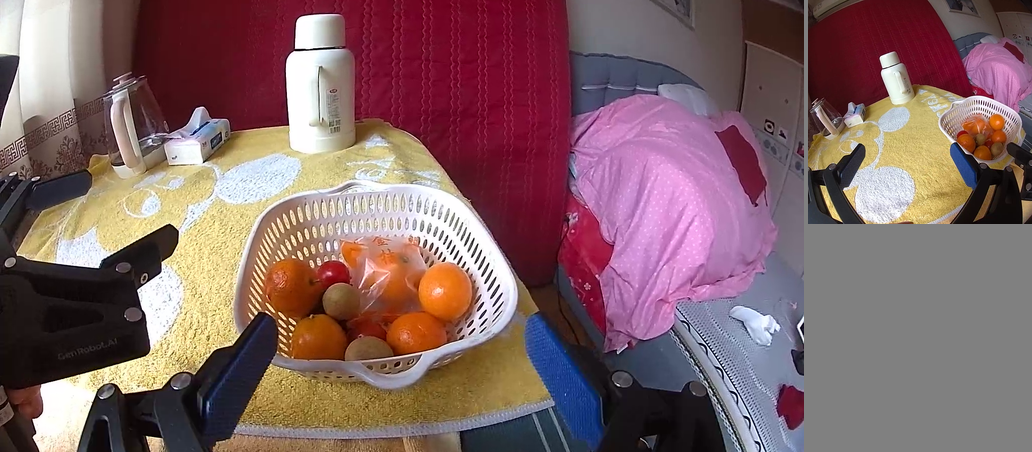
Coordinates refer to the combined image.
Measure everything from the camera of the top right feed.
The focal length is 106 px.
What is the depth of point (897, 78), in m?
0.411
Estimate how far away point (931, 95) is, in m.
0.476
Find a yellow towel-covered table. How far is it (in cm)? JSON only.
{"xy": [901, 138], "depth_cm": 30.7}
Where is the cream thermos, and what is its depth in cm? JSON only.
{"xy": [896, 79], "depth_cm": 43.9}
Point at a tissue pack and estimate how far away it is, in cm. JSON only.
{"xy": [855, 115], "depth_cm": 44.2}
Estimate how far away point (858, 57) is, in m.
0.832
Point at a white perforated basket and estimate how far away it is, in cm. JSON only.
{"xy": [965, 110], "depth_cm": 24.8}
